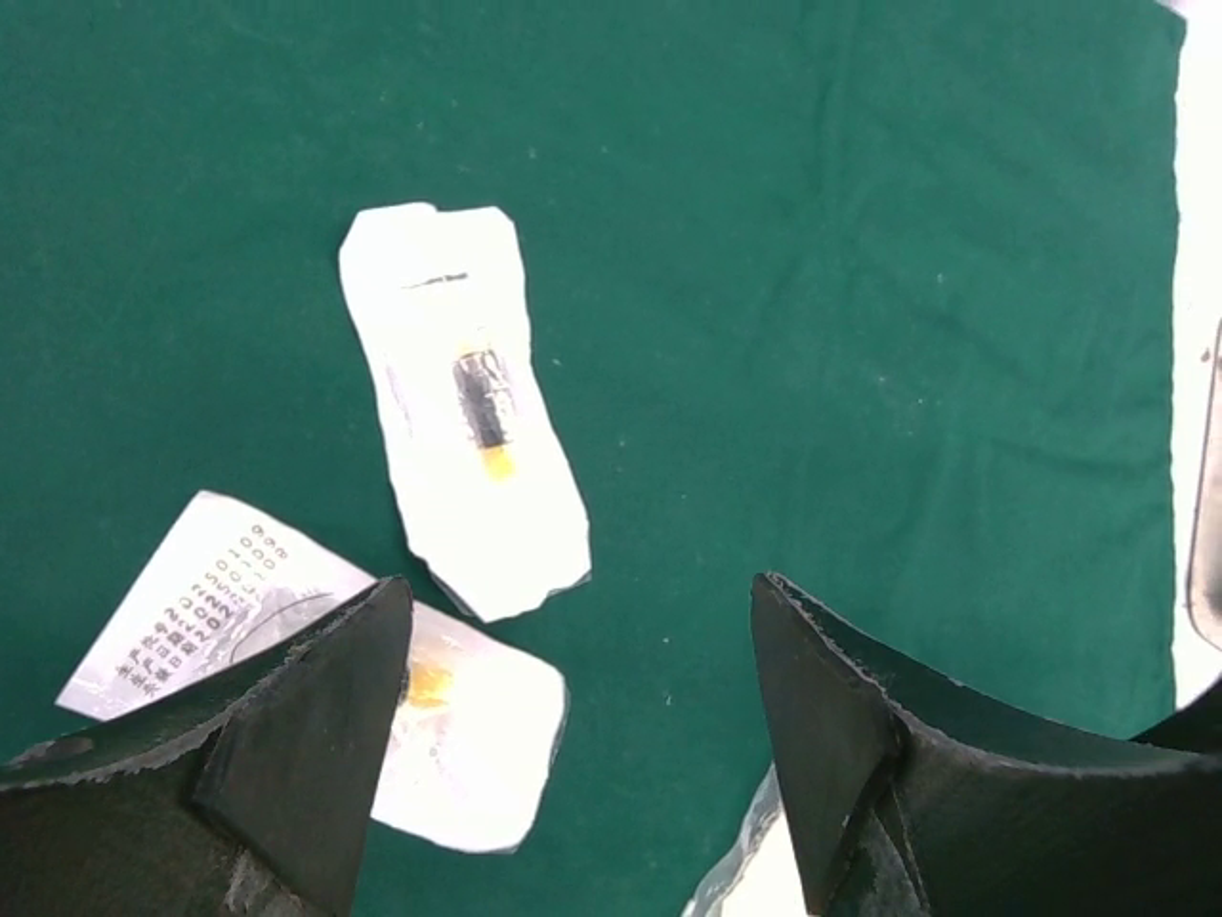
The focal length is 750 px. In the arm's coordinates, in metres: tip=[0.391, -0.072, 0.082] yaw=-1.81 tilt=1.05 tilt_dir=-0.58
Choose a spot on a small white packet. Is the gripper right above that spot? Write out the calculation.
Small white packet: at (434, 281)
Where the gripper would land: (474, 577)
Error right in the image ≈ -0.013 m
Error up in the image ≈ 0.080 m
Image right, in the arm's axes = (cos(yaw), sin(yaw)) = (cos(-1.81), sin(-1.81)) = (-0.237, -0.972)
Image up, in the arm's axes = (-sin(yaw), cos(yaw)) = (0.972, -0.237)
Move = error right * image right + error up * image up = -0.013 * (-0.237, -0.972) + 0.080 * (0.972, -0.237) = (0.081, -0.006) m
Goal = tip + move = (0.391, -0.072) + (0.081, -0.006) = (0.472, -0.078) m
Length of the move = sqrt(0.081^2 + (-0.006)^2) = 0.081 m
Lined up (within 0.02 m)? 0.081 >= 0.02, so no
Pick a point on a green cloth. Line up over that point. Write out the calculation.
Green cloth: at (850, 247)
Where the gripper would land: (474, 577)
Error right in the image ≈ 0.153 m
Error up in the image ≈ 0.127 m
Image right, in the arm's axes = (cos(yaw), sin(yaw)) = (cos(-1.81), sin(-1.81)) = (-0.237, -0.972)
Image up, in the arm's axes = (-sin(yaw), cos(yaw)) = (0.972, -0.237)
Move = error right * image right + error up * image up = 0.153 * (-0.237, -0.972) + 0.127 * (0.972, -0.237) = (0.087, -0.179) m
Goal = tip + move = (0.391, -0.072) + (0.087, -0.179) = (0.478, -0.251) m
Length of the move = sqrt(0.087^2 + (-0.179)^2) = 0.199 m
Lined up already (within 0.02 m)? 0.199 >= 0.02, so no
